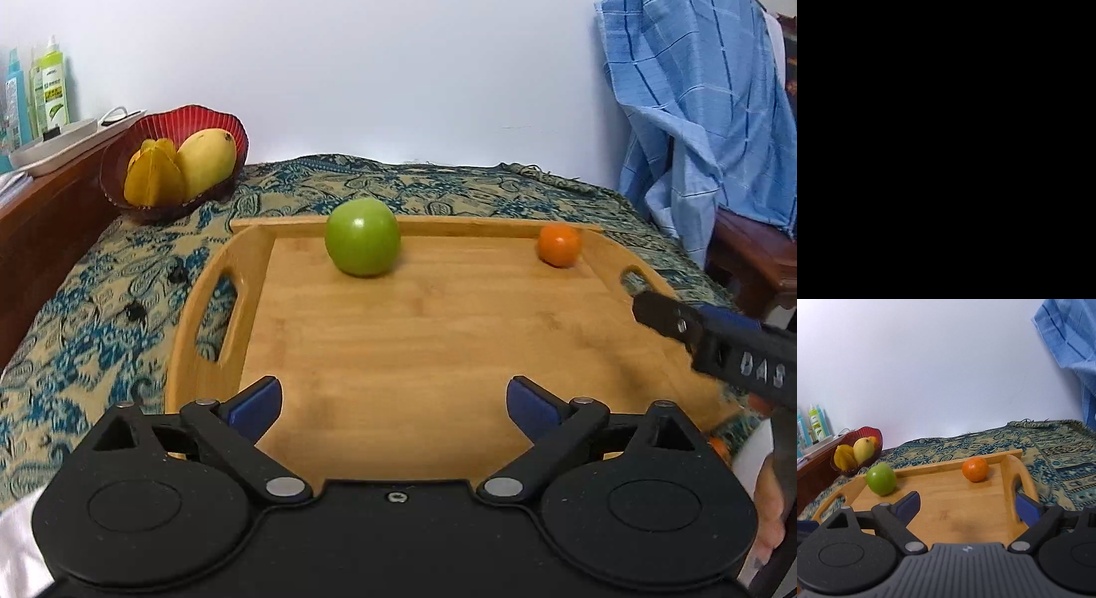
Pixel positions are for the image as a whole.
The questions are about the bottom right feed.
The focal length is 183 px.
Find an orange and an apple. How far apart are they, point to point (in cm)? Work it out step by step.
Orange: at (975, 469), depth ≈ 27.9 cm
Apple: at (881, 476), depth ≈ 29.7 cm
Offset in the image plane ≈ 16.7 cm
Depth offset = 29.7 - 27.9 = 1.8 cm
Distance = √(offset in the image plane² + depth offset²) = √(16.7² + 1.8²) = 16.8 cm
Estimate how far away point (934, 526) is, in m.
0.220
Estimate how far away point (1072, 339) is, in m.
0.476
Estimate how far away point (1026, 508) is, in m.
0.106
